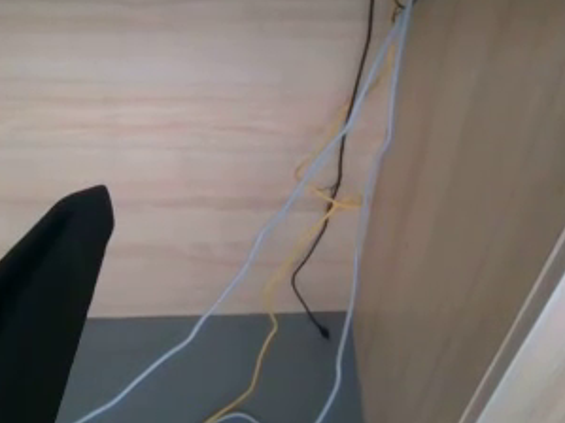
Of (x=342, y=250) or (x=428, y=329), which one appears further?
(x=342, y=250)

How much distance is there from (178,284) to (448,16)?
69.7cm

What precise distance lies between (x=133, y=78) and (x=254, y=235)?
0.335 meters

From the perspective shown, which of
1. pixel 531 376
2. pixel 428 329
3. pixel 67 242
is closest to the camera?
pixel 67 242

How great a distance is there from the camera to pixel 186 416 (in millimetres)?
1066

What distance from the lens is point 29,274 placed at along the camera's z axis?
0.098m

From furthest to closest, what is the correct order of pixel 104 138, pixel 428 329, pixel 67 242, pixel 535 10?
pixel 104 138 > pixel 428 329 > pixel 535 10 > pixel 67 242

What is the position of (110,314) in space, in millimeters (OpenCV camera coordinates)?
(-326, 197, 1189)

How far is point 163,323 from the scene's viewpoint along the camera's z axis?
117.6 centimetres

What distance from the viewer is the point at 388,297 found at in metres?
0.897

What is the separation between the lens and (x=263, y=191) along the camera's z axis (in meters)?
0.977

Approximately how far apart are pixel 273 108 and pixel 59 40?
0.927 ft

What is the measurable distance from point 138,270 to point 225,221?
0.659ft

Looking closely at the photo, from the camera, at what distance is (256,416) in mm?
1069

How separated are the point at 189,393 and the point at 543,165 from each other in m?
0.812

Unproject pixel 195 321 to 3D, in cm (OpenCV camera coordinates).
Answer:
(-16.5, 21.0, 117.5)

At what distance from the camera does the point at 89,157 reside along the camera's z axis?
92.8cm

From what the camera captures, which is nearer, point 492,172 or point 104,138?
point 492,172

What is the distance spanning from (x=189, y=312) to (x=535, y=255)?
0.833 metres

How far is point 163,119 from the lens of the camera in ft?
2.897

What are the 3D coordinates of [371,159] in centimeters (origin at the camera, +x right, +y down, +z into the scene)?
(12.8, -7.4, 92.7)

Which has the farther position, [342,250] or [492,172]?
[342,250]

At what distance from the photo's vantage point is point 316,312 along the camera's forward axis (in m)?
1.187
